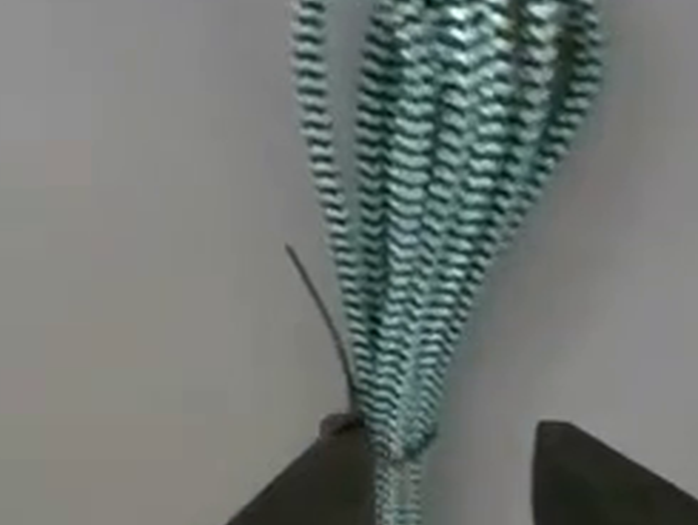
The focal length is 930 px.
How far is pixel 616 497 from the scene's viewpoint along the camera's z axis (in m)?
0.082

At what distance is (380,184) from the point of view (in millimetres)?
131

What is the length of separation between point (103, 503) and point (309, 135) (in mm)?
106

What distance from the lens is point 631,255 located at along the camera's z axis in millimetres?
149

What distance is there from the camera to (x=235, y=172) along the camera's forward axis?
0.480ft

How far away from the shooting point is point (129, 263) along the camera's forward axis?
15.9 centimetres

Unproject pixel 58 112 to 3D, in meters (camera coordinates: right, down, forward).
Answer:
(-0.044, -0.023, 0.143)

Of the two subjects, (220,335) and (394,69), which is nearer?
(394,69)

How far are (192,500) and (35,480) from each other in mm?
34

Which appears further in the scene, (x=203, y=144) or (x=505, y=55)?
(x=203, y=144)

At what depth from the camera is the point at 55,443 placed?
0.618ft

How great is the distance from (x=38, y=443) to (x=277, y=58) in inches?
3.98

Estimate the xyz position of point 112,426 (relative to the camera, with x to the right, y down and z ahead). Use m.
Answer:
(-0.047, 0.033, 0.184)

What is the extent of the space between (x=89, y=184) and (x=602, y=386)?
96mm

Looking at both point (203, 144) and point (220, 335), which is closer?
point (203, 144)

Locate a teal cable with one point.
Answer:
(437, 118)

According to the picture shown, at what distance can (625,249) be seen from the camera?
14.9 centimetres

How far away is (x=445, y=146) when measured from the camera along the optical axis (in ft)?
0.406
